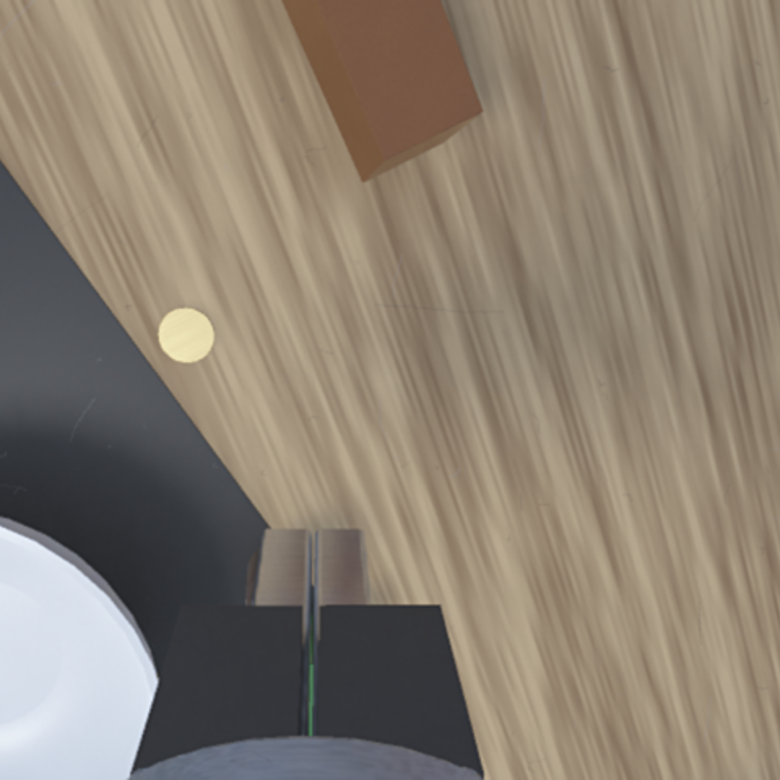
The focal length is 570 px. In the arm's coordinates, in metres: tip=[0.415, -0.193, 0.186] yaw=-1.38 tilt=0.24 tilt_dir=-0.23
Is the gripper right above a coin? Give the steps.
Coin: at (186, 335)
Spot straight below the gripper: (293, 442)
Offset right in the image ≈ -0.039 m
Offset up in the image ≈ 0.043 m
Image right, in the arm's axes = (cos(yaw), sin(yaw)) = (cos(-1.38), sin(-1.38)) = (0.190, -0.982)
Image up, in the arm's axes = (-sin(yaw), cos(yaw)) = (0.982, 0.190)
Move = offset right · image right + offset up · image up = -0.039 · (0.190, -0.982) + 0.043 · (0.982, 0.190) = (0.035, 0.046) m
Goal = tip + move = (0.415, -0.193) + (0.035, 0.046) = (0.450, -0.147) m
Length of the move = √(0.035² + 0.046²) = 0.058 m
Lined up (within 0.02 m)? 0.058 ≥ 0.02, so no
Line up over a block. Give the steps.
Block: at (387, 75)
Spot straight below the gripper: (293, 442)
Offset right in the image ≈ 0.027 m
Offset up in the image ≈ 0.119 m
Image right, in the arm's axes = (cos(yaw), sin(yaw)) = (cos(-1.38), sin(-1.38)) = (0.190, -0.982)
Image up, in the arm's axes = (-sin(yaw), cos(yaw)) = (0.982, 0.190)
Move = offset right · image right + offset up · image up = 0.027 · (0.190, -0.982) + 0.119 · (0.982, 0.190) = (0.122, -0.004) m
Goal = tip + move = (0.415, -0.193) + (0.122, -0.004) = (0.537, -0.197) m
Length of the move = √(0.122² + (-0.004)²) = 0.122 m
Lined up before moving (within 0.02 m)? 0.122 ≥ 0.02, so no
